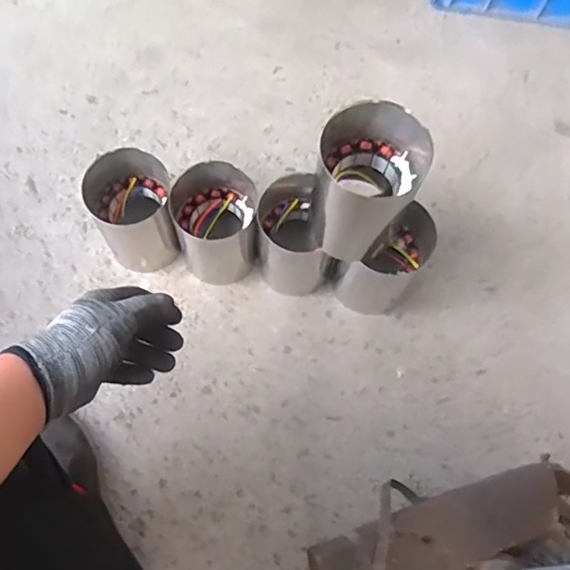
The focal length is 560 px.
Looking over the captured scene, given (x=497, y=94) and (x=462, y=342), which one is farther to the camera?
(x=497, y=94)

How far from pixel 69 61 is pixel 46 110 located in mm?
109

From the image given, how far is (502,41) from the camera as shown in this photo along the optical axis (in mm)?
1099

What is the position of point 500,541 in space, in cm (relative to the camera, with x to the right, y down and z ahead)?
(24.9, 30.0, 63.8)

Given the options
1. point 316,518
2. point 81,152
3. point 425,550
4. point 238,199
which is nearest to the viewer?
point 425,550

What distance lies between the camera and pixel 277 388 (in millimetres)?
838

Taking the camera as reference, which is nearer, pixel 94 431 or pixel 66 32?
pixel 94 431

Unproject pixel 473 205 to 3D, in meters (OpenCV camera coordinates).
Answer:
(0.308, -0.124, 0.977)

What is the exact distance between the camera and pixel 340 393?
84.4cm

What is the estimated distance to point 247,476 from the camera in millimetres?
789

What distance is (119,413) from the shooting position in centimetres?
82.0

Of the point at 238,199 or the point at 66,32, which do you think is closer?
the point at 238,199

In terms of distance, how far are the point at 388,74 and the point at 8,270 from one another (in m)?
0.73

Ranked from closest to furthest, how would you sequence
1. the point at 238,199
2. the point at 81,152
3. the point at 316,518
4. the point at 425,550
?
the point at 425,550 → the point at 316,518 → the point at 238,199 → the point at 81,152

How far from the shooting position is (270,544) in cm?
75.5

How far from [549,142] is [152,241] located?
2.287 feet

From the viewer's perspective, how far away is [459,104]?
1035 millimetres

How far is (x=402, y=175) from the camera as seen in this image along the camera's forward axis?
69.5 centimetres

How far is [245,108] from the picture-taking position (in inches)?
40.23

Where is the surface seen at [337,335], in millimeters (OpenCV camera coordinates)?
(79, 83, 877)

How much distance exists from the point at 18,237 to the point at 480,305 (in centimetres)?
74.4

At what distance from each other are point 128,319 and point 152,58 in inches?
29.58

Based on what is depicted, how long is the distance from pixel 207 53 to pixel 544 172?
24.39 inches
